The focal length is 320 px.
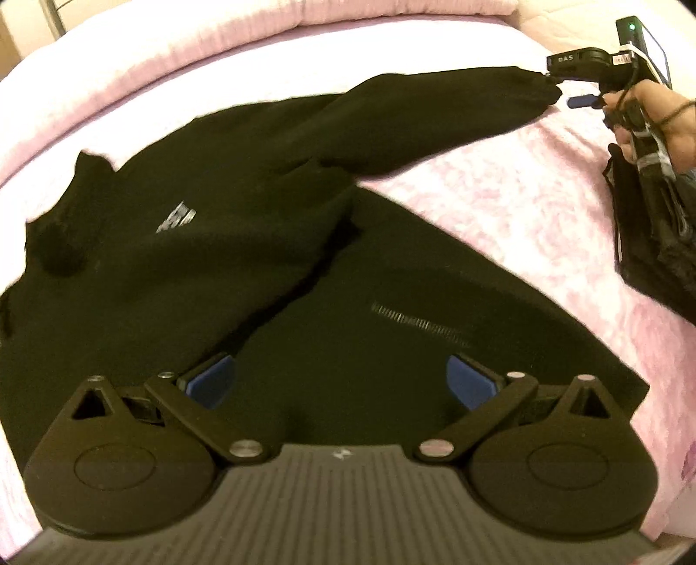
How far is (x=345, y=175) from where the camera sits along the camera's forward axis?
0.305 metres

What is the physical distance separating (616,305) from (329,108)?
0.392 meters

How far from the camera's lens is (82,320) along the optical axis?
0.799 feet

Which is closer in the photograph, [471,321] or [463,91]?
[471,321]

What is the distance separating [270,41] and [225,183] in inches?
15.68

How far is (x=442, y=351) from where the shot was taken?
0.728 ft

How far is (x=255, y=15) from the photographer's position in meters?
0.438

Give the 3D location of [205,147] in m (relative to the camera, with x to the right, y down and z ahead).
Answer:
(-0.160, -0.157, 0.330)

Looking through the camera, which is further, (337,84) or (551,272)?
(337,84)

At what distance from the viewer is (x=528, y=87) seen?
39.1cm

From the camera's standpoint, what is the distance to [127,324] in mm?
241

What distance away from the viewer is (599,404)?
2.60 inches

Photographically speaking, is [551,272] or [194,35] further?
[194,35]

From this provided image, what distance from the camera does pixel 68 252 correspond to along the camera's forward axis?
279mm

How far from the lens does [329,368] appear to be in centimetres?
22.2

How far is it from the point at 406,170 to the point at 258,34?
0.457 m

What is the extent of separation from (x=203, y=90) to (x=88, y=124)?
267mm

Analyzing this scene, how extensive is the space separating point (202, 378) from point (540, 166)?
0.393 m

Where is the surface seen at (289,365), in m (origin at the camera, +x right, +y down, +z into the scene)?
(-0.039, 0.060, 0.225)

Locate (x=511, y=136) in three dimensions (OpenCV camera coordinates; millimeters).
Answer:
(211, -183, 337)

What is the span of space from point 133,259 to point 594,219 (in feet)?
1.637
